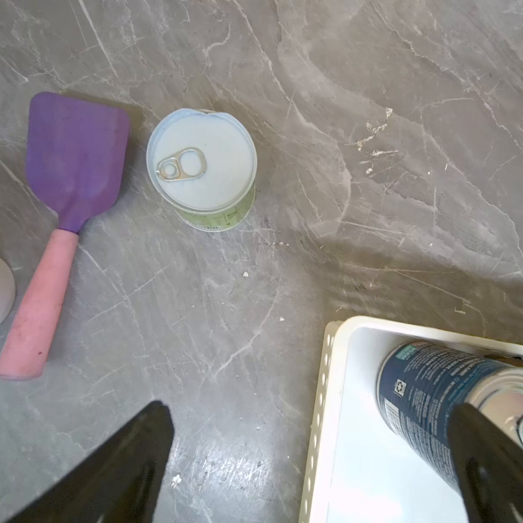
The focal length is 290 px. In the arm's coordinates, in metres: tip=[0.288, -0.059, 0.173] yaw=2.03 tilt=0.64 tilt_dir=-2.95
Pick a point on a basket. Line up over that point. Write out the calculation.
Basket: at (355, 462)
Where the gripper would land: (268, 343)
Gap right in the picture ≈ 0.078 m
Gap up in the picture ≈ -0.099 m
Picture right, in the arm's axes = (cos(yaw), sin(yaw)) = (cos(2.03), sin(2.03)) = (-0.443, 0.896)
Picture up, in the arm's axes = (-sin(yaw), cos(yaw)) = (-0.896, -0.443)
Move = gap right × picture right + gap up × picture up = 0.078 × (-0.443, 0.896) + (-0.099) × (-0.896, -0.443) = (0.054, 0.114) m
Goal = tip + move = (0.288, -0.059) + (0.054, 0.114) = (0.342, 0.055) m
Distance to move = √(0.054² + 0.114²) = 0.126 m
Lined up before moving (within 0.02 m)? 0.126 ≥ 0.02, so no
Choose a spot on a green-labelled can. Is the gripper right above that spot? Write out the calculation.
Green-labelled can: at (202, 167)
Where the gripper would land: (268, 343)
Gap right in the picture ≈ -0.053 m
Gap up in the picture ≈ 0.125 m
Picture right, in the arm's axes = (cos(yaw), sin(yaw)) = (cos(2.03), sin(2.03)) = (-0.443, 0.896)
Picture up, in the arm's axes = (-sin(yaw), cos(yaw)) = (-0.896, -0.443)
Move = gap right × picture right + gap up × picture up = -0.053 × (-0.443, 0.896) + 0.125 × (-0.896, -0.443) = (-0.089, -0.103) m
Goal = tip + move = (0.288, -0.059) + (-0.089, -0.103) = (0.199, -0.162) m
Distance to move = √((-0.089)² + (-0.103)²) = 0.136 m
Lined up (within 0.02 m)? 0.136 ≥ 0.02, so no
